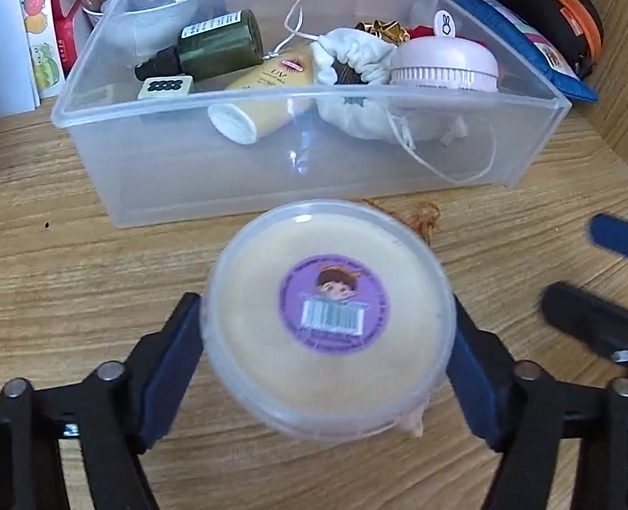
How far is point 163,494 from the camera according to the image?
0.346 feet

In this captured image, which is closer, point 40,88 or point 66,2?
point 66,2

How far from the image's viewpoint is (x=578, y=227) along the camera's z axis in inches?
8.53

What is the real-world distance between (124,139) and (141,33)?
0.531ft

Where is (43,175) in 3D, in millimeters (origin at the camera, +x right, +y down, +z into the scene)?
(-163, -41, 169)

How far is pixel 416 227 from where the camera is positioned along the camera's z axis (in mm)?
191

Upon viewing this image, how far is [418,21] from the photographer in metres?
0.250

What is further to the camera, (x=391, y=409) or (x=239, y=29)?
(x=239, y=29)

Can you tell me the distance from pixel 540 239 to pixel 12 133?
1.219ft

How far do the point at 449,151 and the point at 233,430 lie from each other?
0.167 m

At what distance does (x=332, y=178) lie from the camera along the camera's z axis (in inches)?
6.85

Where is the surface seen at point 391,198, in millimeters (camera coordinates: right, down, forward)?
(44, -32, 201)

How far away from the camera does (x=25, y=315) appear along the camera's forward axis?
0.128m

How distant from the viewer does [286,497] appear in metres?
0.114

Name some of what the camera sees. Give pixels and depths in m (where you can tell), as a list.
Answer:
- wooden tabletop (43, 271): 0.141 m
- yellow tube (273, 80)
- clear plastic bin (315, 153)
- white drawstring pouch (365, 119): 0.141 m
- round clear tub (328, 318)
- pink round brush (444, 65): 0.154 m

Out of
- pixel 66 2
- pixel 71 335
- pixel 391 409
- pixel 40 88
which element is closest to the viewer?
pixel 391 409

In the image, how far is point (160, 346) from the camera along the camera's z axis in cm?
8.4

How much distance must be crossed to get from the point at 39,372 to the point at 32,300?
0.036 m
